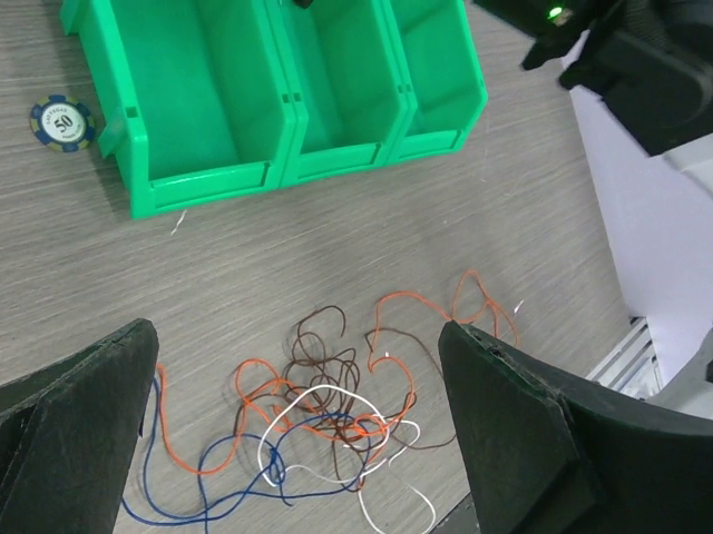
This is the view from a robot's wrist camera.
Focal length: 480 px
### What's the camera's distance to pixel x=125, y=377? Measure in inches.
5 inches

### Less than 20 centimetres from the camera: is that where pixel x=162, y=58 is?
no

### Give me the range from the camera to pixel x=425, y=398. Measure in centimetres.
52 centimetres

